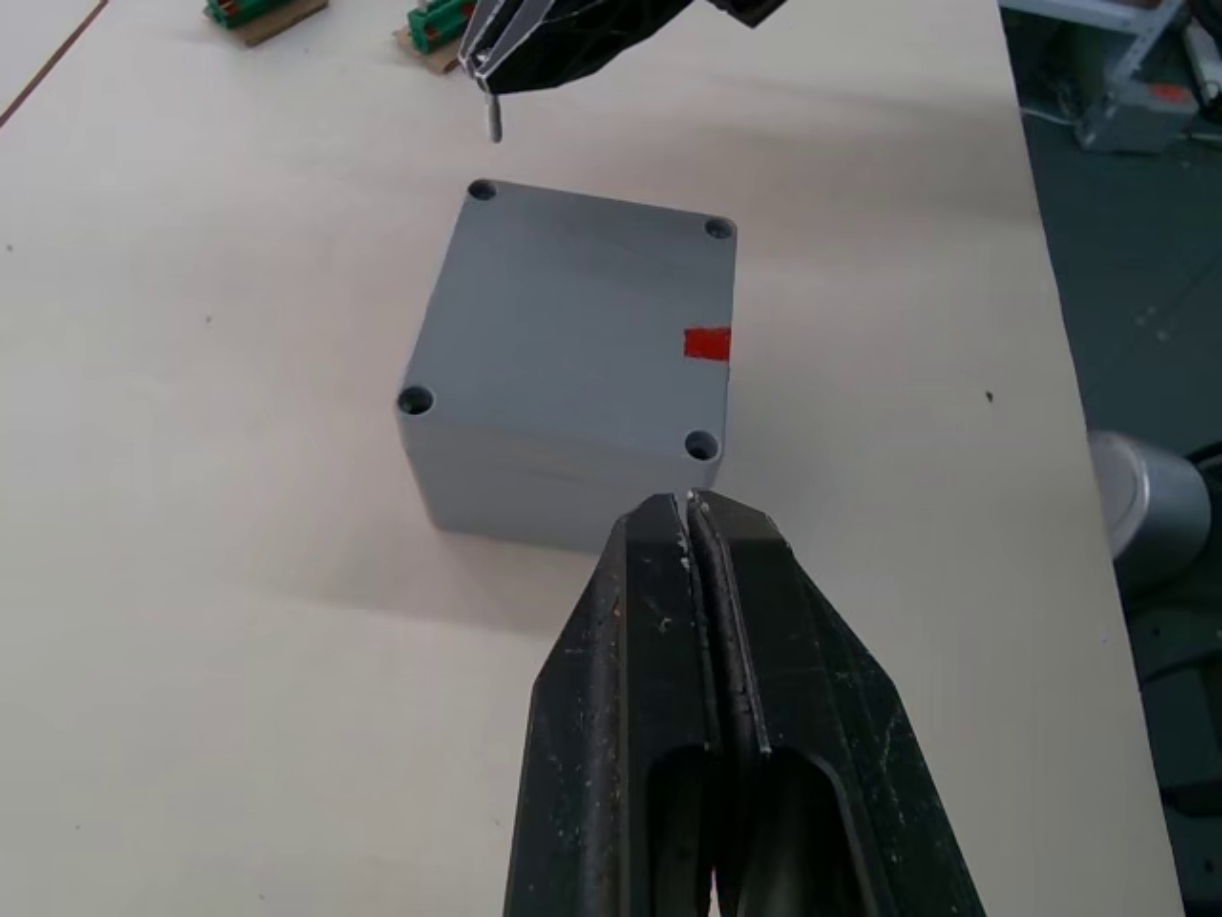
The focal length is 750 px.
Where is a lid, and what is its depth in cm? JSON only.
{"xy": [573, 316], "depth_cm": 16.9}
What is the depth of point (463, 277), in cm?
17.0
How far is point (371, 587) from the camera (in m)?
0.196
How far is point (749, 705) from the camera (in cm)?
6.1
